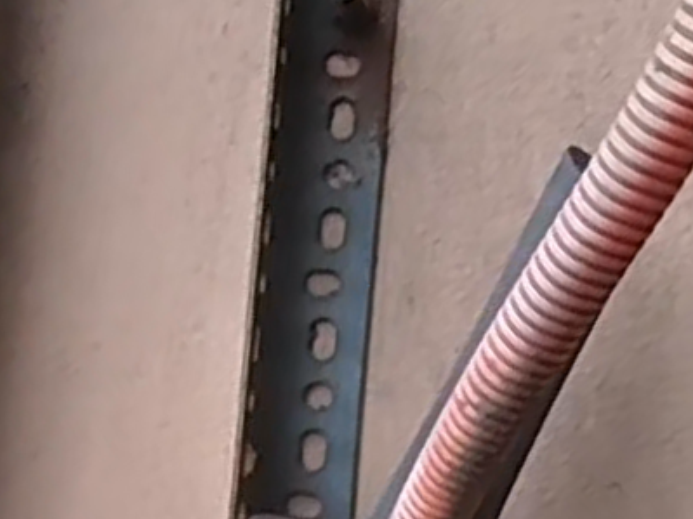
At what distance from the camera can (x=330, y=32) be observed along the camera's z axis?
415 millimetres

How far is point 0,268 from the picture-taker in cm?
43.0

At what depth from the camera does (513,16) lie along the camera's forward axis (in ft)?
1.352

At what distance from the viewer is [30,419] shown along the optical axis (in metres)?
0.433

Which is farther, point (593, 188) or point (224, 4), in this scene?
point (224, 4)

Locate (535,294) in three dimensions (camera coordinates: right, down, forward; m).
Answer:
(0.044, 0.008, 0.284)

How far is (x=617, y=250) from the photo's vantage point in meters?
0.270

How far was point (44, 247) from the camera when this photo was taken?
43.0 centimetres

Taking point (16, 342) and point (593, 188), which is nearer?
point (593, 188)

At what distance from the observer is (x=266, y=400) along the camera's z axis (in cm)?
42.2

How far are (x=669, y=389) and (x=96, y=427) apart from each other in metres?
0.198

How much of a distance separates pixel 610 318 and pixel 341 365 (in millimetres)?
92

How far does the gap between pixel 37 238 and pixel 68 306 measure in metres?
0.027

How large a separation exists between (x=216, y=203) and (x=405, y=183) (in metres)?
0.067

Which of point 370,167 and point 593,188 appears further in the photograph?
point 370,167

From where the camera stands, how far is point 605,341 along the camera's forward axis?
0.407 m

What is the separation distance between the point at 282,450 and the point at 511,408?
0.142 metres

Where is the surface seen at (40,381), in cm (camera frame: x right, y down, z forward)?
(-10.9, 4.3, 43.2)

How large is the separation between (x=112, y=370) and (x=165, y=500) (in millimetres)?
50

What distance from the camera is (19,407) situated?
1.419 ft

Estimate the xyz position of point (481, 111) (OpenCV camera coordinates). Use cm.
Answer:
(4.6, -5.0, 41.2)
